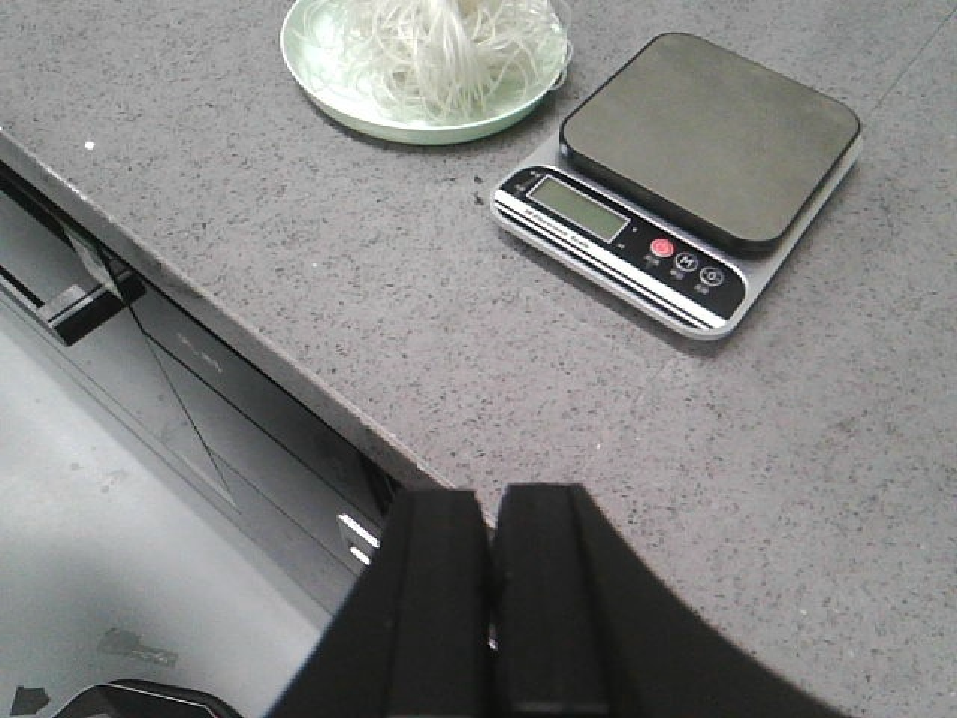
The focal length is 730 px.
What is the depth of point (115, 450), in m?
1.21
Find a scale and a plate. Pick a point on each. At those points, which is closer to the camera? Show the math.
Scale: at (682, 180), depth ≈ 39.6 cm
Plate: at (337, 96), depth ≈ 45.8 cm
Compare the depths: 39.6 < 45.8
Closer: scale
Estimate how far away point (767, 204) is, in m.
0.39
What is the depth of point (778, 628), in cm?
30.0
